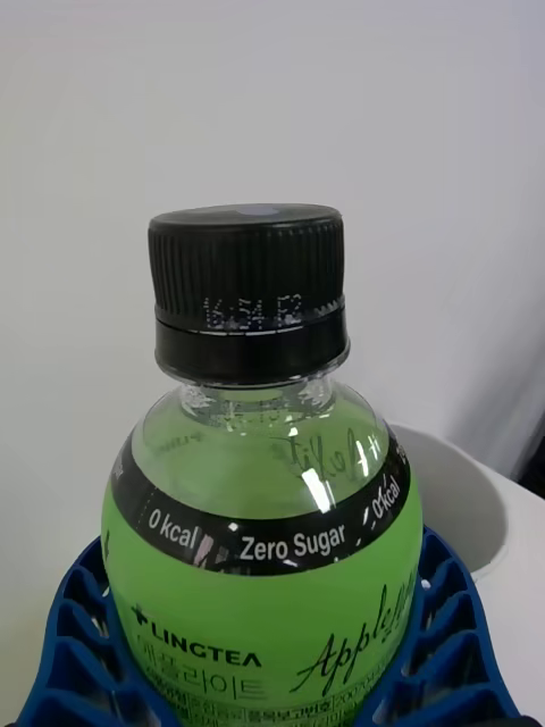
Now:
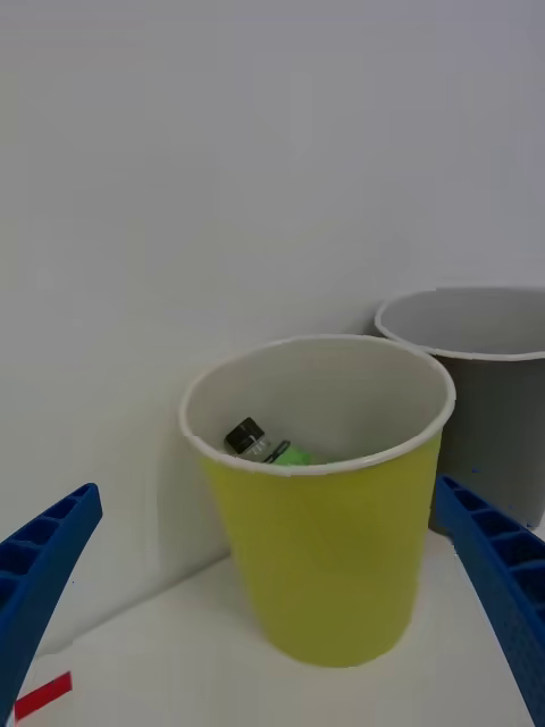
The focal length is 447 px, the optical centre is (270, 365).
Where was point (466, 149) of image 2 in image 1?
[394, 290]
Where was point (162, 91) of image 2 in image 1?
[52, 268]
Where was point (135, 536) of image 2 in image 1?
out of view
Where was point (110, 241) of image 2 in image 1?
out of view
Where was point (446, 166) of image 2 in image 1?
[374, 309]
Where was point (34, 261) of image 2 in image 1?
out of view
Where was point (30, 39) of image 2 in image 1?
out of view
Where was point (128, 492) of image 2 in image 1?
out of view
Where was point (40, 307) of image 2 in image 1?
out of view
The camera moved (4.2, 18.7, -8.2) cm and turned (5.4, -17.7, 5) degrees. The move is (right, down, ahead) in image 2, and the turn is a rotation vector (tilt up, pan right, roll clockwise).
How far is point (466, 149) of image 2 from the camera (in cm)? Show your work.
In image 1: (394, 290)
Lens distortion: small
Without the rotation = (394, 290) rotated by (-5.4, 17.7, -5) degrees = (553, 307)
Disparity in y = 307 - 149 = 158 px
Pixels from centre = 307 - 365 = -58 px
Depth = (focal length * move down - pixels from centre * move ahead) / disparity = (447 * 18.7 - (-58) * (-8.2)) / 158 = (8358.9 - 475.6) / 158 = 7883.3 / 158 = 49.9 cm
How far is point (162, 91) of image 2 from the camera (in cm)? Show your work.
In image 1: (52, 268)
Lens distortion: small
Without the rotation = (52, 268) rotated by (-5.4, 17.7, -5) degrees = (202, 330)
Disparity in y = 330 - 91 = 239 px
Pixels from centre = 330 - 365 = -35 px
Depth = (focal length * move down - pixels from centre * move ahead) / disparity = (447 * 18.7 - (-35) * (-8.2)) / 239 = (8358.9 - 287) / 239 = 8071.9 / 239 = 33.8 cm
